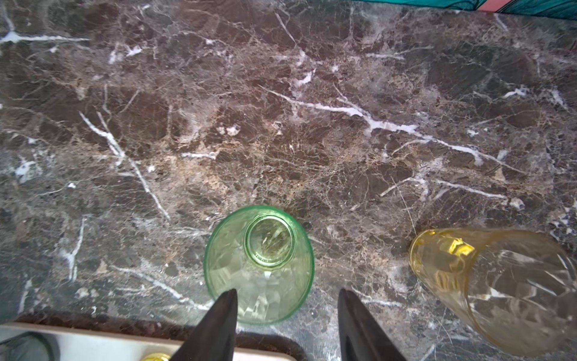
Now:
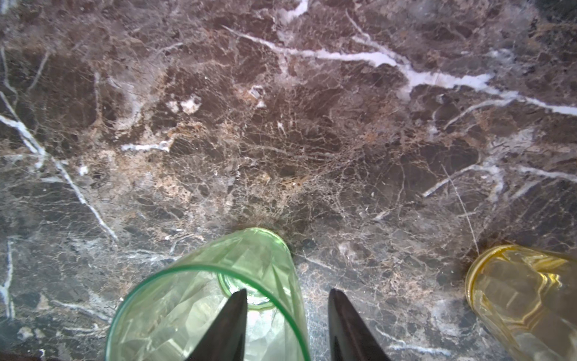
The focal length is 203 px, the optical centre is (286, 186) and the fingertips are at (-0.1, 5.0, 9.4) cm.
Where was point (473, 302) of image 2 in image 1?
[414, 268]
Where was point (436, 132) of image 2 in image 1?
[387, 156]
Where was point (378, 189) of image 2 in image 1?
[352, 190]
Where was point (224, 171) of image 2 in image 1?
[252, 174]
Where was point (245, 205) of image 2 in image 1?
[265, 197]
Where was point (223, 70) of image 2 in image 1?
[256, 111]
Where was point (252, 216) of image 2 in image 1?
[269, 205]
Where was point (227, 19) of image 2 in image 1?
[261, 81]
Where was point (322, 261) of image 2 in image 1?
[315, 238]
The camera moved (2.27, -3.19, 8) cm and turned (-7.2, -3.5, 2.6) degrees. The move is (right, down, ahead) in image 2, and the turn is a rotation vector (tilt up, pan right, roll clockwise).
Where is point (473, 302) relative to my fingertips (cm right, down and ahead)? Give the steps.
In image 1: (414, 268)
Lens distortion: small
Without the rotation = (414, 268) rotated by (7.2, 3.5, -2.6) degrees = (429, 236)
Parallax in y = 236 - 302 = -66 px
Pixels from centre = 236 - 186 = 50 px
Depth = (focal length * move down - pixels from centre * move ahead) / parallax = (203 * (-3.19) - 50 * 8) / (-66) = (-647.57 - 400) / (-66) = -1047.57 / (-66) = 15.9 cm
Right of the camera ≈ 14.7 cm
Down from the camera ≈ 8.5 cm
From the fingertips = (right, down, depth) - fingertips = (14.7, 8.5, 15.9) - (-0.1, 5.0, 9.4) = (14.8, 3.5, 6.5) cm
If I closed now, would that point be between the fingertips? no
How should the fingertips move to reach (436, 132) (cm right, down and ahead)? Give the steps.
In image 1: (387, 156)
Lens distortion: small
Without the rotation = (387, 156) rotated by (7.2, 3.5, -2.6) degrees = (404, 123)
Parallax in x = 404 - 436 = -32 px
Pixels from centre = 404 - 286 = 118 px
Depth = (focal length * move right - pixels from centre * move ahead) / parallax = (203 * 2.27 - 118 * 8) / (-32) = (460.81 - 944) / (-32) = -483.19 / (-32) = 15.1 cm
Right of the camera ≈ 11.2 cm
Down from the camera ≈ -3.8 cm
From the fingertips = (right, down, depth) - fingertips = (11.2, -3.8, 15.1) - (-0.1, 5.0, 9.4) = (11.3, -8.8, 5.7) cm
If I closed now, would that point be between the fingertips? no
